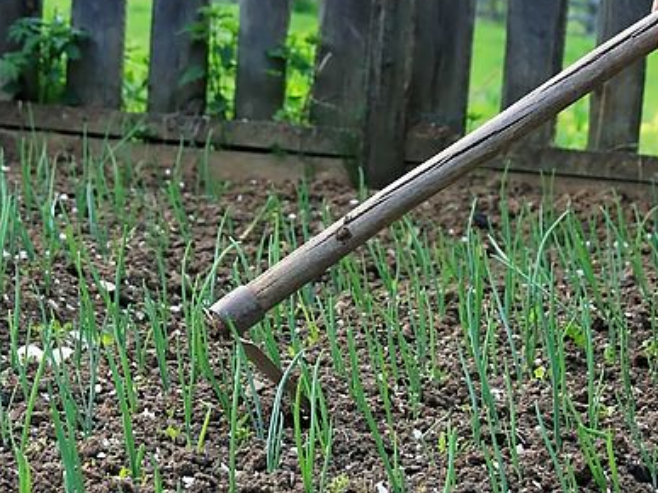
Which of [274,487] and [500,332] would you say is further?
[500,332]

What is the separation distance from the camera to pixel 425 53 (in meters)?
4.65

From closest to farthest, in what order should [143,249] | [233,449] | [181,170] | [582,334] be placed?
[233,449] → [582,334] → [143,249] → [181,170]

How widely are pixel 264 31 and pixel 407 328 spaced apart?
1778mm

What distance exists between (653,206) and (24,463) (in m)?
2.24

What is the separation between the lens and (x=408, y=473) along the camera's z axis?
2595mm

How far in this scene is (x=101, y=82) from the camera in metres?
5.01

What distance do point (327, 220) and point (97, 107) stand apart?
42.1 inches

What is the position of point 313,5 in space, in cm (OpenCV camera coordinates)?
(-13, -214, 1474)

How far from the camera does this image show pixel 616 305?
320 centimetres

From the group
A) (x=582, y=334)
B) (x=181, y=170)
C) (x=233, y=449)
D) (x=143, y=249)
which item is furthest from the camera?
(x=181, y=170)

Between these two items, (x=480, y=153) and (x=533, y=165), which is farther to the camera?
(x=533, y=165)

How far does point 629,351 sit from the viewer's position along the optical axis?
10.4 ft

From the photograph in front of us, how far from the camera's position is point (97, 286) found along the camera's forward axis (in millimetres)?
3511

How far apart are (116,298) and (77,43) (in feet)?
7.07

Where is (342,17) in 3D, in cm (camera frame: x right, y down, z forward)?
(4, -65, 472)

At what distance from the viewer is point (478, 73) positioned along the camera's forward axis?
1130 centimetres

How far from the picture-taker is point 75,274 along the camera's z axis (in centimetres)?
362

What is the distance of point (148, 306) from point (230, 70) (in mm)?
2197

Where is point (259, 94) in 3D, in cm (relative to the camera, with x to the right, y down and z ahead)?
(-20, -44, 485)

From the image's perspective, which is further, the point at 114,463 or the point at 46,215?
the point at 46,215

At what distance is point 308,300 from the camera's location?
3302mm

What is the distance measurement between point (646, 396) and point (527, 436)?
34 cm
